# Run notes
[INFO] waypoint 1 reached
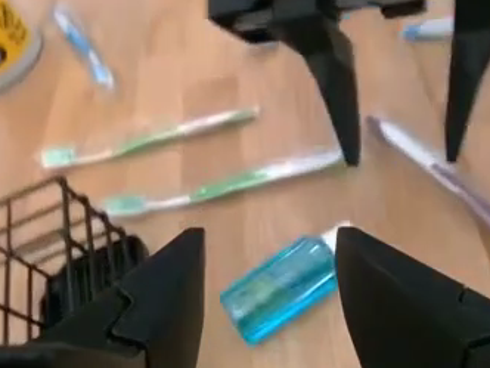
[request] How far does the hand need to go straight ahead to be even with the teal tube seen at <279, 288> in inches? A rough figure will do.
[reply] 5
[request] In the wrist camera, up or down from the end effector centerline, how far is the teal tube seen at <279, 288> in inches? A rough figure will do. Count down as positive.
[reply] 4
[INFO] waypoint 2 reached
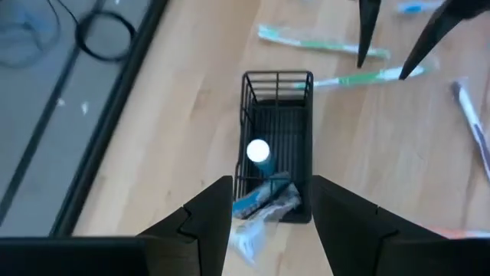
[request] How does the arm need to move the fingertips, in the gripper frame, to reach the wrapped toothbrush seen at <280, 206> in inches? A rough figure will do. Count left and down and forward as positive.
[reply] [-1, 5, 6]
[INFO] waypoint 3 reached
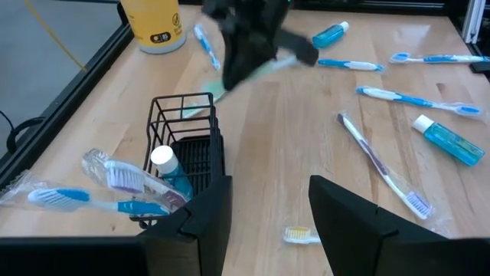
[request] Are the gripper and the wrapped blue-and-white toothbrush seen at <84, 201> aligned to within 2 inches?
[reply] Nope
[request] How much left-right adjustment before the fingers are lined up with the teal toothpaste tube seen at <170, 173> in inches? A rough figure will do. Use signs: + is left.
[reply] 4
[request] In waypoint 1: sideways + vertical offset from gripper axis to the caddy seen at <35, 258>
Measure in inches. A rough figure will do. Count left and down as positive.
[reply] [6, 6]
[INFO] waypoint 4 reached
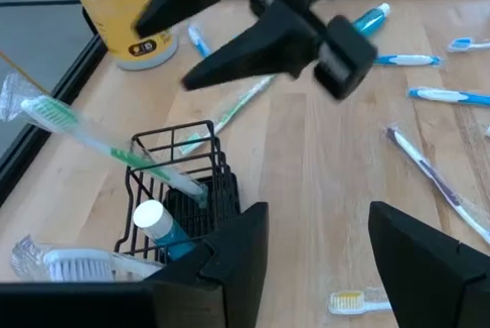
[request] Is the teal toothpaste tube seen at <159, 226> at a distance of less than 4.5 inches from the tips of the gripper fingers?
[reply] Nope
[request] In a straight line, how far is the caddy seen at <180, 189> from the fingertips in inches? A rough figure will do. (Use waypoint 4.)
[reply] 9
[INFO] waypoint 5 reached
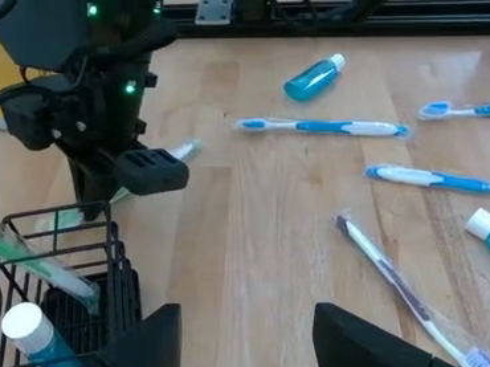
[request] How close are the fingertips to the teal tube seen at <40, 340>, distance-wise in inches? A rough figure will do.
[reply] 7
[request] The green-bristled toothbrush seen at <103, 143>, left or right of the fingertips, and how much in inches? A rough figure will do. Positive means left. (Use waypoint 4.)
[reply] 6
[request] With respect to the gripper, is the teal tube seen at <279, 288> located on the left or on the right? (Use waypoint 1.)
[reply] right
